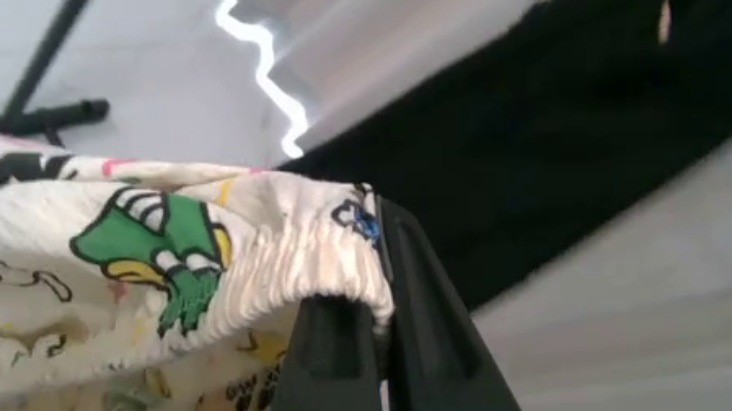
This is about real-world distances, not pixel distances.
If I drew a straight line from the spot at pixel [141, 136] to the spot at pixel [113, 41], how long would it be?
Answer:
20.6 cm
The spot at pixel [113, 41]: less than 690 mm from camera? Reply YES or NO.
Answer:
NO
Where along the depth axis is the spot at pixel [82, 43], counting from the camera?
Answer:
99.9 cm
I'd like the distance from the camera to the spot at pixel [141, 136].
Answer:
104.7 cm
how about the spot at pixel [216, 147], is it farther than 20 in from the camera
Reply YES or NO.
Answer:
YES
